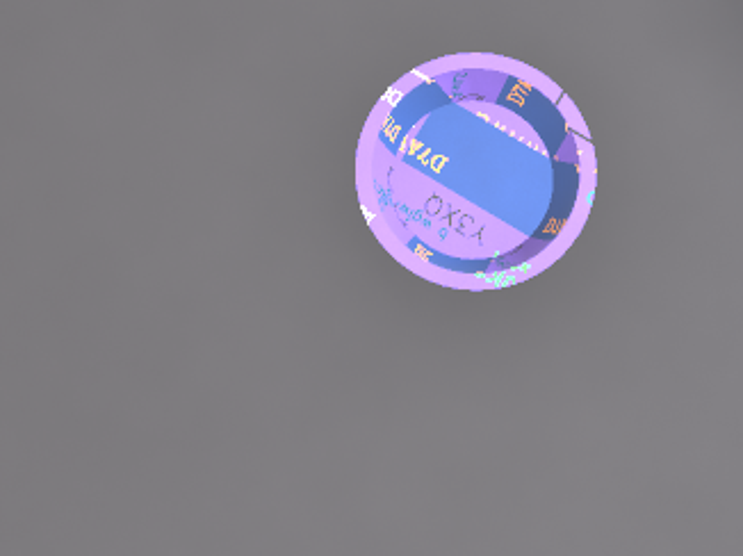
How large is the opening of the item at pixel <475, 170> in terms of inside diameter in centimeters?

Approx. 5.9 centimetres

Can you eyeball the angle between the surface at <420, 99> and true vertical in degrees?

Approx. 22°

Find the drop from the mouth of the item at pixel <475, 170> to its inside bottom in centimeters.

Approx. 1.6 centimetres

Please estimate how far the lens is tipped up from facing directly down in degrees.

Approx. 6°

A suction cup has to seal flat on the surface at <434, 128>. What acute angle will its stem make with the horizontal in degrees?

Approx. 89°

